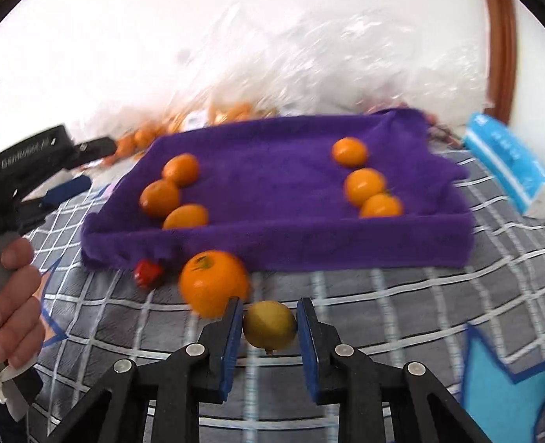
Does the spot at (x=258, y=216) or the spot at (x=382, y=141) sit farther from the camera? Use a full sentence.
In terms of distance to the camera, between the spot at (x=258, y=216) and the spot at (x=382, y=141) the larger belongs to the spot at (x=382, y=141).
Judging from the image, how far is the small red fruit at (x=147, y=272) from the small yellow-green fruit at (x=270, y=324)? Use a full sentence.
The segment joining the small red fruit at (x=147, y=272) and the small yellow-green fruit at (x=270, y=324) has a length of 11.1cm.
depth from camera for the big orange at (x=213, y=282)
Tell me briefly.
The big orange at (x=213, y=282) sits 13.0cm from the camera.
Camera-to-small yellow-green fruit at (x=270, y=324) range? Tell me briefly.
The small yellow-green fruit at (x=270, y=324) sits 9.9cm from the camera.
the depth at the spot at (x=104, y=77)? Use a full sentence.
From where the picture was taken, the spot at (x=104, y=77) is about 38.0cm away.
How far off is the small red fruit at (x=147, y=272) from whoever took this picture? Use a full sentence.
The small red fruit at (x=147, y=272) lies at roughly 15.9cm from the camera.
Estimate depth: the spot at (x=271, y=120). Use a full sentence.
In camera coordinates, the spot at (x=271, y=120) has a depth of 30.1cm.
